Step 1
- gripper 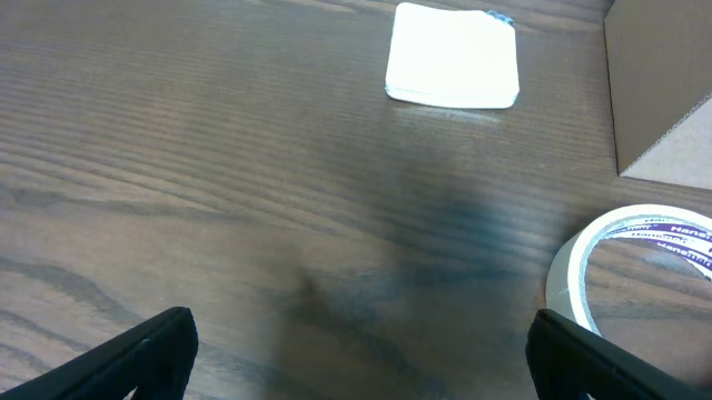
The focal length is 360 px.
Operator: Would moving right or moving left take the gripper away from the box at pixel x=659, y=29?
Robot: left
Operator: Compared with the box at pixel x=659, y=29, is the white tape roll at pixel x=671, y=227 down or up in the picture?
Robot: down
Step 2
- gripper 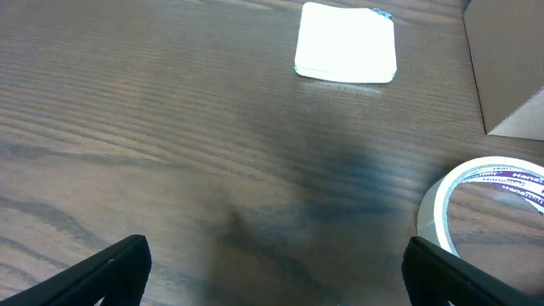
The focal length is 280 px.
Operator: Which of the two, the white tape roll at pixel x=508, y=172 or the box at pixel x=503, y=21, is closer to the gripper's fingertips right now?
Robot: the white tape roll
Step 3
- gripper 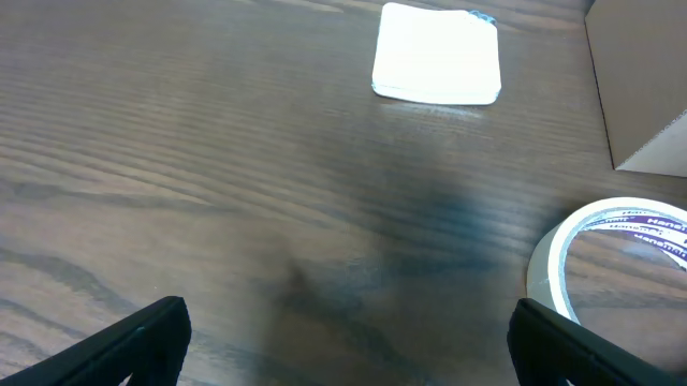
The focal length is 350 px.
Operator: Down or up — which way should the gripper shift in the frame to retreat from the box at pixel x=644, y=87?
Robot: down
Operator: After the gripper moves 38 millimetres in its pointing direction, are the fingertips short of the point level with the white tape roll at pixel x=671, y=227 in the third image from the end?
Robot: yes
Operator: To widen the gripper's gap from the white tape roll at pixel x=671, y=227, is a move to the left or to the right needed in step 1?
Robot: left
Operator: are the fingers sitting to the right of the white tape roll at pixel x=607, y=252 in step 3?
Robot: no
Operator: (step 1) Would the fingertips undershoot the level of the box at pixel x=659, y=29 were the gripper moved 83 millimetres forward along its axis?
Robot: yes
